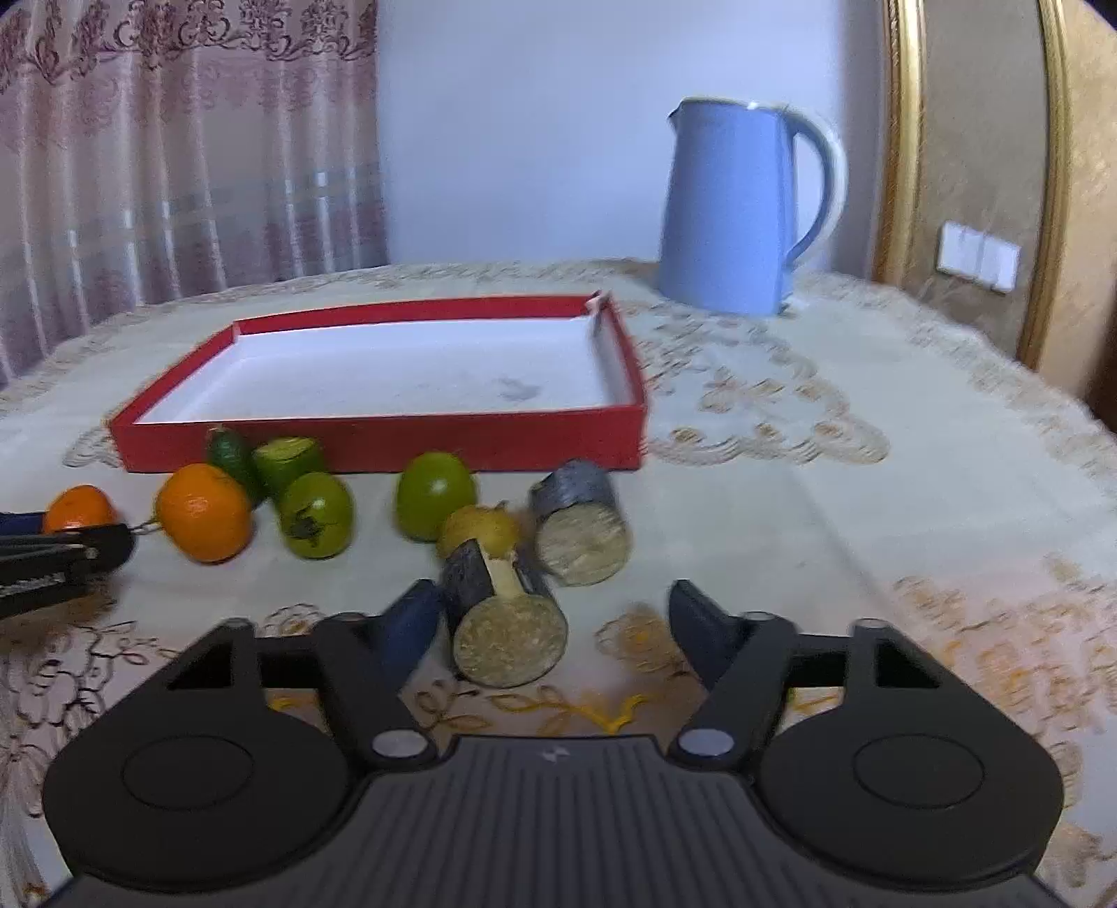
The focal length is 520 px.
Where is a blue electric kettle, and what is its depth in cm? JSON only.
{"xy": [731, 250], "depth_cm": 47.5}
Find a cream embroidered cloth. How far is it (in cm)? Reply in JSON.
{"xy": [847, 458], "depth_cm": 27.1}
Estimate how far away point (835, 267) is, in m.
0.919
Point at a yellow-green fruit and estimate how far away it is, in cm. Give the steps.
Pixel: (494, 528)
Opposite edges: (441, 530), (519, 529)
Apparent size = sqrt((519 - 441)^2 + (530 - 529)^2) = 78 px
Actual size: about 2.9 cm
Distance from the camera = focal length * actual size / apparent size = 520 * 2.9 / 78 = 19.3 cm
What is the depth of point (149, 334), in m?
0.501
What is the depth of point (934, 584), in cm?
17.8
